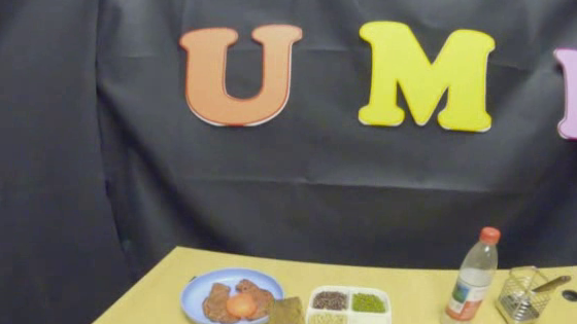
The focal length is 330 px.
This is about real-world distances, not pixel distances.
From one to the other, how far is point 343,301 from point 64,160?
74.8 centimetres

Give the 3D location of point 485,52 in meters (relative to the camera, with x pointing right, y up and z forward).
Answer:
(0.520, 0.353, 0.731)

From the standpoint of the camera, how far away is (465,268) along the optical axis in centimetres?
47.5

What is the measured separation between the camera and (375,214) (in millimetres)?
840

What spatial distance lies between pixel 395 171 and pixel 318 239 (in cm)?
29.0

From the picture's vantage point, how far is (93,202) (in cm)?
77.1

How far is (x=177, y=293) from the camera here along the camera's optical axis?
1.940 feet

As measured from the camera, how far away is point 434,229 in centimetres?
82.6

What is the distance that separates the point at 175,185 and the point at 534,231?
1067mm

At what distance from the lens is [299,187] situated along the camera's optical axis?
0.852 meters

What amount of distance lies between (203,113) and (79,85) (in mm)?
357

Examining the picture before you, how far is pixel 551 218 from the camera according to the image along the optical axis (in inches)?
30.20

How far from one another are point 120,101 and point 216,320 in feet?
2.183

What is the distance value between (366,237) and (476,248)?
408mm

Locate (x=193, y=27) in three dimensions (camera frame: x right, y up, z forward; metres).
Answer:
(-0.262, 0.431, 0.818)

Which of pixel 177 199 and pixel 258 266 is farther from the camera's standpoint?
pixel 177 199

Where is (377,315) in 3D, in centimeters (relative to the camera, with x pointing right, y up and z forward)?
(16.2, -31.9, 53.0)

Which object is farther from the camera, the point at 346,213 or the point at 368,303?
the point at 346,213

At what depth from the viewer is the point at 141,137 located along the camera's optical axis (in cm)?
82.2

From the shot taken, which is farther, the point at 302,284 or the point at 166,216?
the point at 166,216

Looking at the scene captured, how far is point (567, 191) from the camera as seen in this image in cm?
74.1
